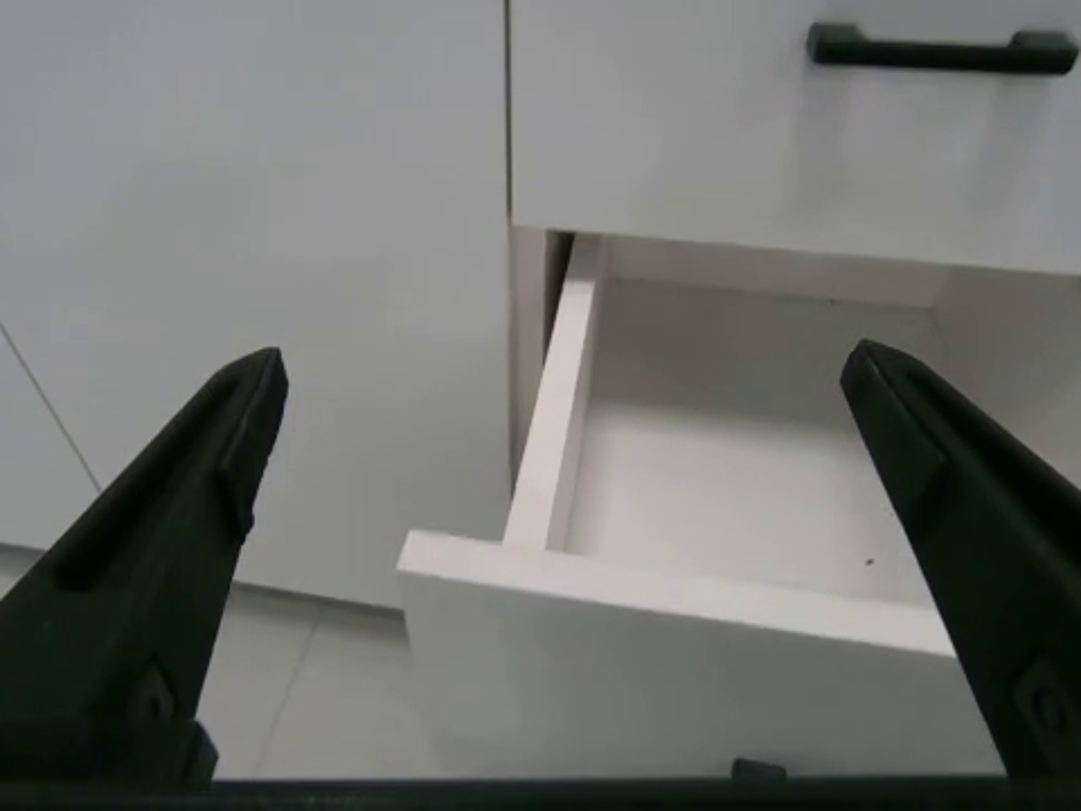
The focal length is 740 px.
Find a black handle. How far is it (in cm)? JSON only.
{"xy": [1039, 55], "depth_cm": 29.3}
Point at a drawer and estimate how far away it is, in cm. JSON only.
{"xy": [692, 627], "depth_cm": 24.2}
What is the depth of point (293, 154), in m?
0.392
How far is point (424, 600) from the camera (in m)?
0.256
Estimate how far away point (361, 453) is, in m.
0.532
